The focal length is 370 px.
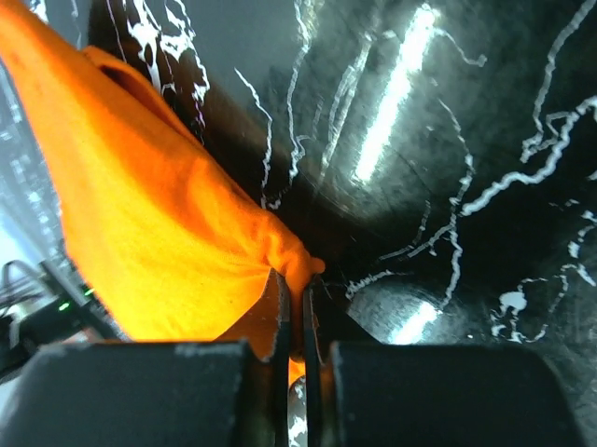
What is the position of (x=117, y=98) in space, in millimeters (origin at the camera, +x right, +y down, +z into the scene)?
(-77, -54, 151)

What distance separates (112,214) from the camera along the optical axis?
0.179 metres

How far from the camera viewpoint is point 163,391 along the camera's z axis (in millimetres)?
31

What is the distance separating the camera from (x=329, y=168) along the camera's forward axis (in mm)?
119

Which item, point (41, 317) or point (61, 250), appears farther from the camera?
point (41, 317)

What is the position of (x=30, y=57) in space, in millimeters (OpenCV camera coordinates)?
(-121, -76, 161)

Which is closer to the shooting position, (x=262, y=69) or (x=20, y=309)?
(x=262, y=69)

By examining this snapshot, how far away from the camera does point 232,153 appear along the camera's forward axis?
14.8 centimetres

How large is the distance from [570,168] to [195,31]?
123 mm

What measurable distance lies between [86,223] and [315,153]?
0.550 feet

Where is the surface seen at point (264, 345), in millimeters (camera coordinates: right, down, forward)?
(-8, 24, 74)

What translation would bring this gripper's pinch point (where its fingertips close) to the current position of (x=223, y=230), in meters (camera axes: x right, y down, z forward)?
(-0.029, -0.018, -0.005)

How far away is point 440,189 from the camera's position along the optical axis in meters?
0.098

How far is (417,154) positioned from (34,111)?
201 mm

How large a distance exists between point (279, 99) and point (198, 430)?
0.108m

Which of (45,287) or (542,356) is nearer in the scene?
(542,356)

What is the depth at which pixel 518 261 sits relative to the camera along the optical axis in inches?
3.69

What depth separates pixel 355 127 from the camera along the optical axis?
0.106 metres

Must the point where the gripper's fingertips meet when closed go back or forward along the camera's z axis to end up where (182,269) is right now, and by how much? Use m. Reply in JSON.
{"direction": "forward", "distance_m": 0.024}

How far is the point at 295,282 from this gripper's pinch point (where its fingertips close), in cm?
2.6

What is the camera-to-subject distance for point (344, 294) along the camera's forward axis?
14.5 centimetres

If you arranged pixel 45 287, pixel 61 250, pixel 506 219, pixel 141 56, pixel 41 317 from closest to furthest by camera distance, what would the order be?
pixel 506 219 < pixel 141 56 < pixel 61 250 < pixel 41 317 < pixel 45 287

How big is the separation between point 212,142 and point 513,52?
114 mm

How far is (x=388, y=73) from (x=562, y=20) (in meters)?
0.037

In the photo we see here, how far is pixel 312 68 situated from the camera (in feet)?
0.349

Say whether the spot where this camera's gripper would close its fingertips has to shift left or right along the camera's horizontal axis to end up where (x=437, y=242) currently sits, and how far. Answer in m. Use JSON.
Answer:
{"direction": "right", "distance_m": 0.041}

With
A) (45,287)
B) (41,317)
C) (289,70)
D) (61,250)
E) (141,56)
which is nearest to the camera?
(289,70)
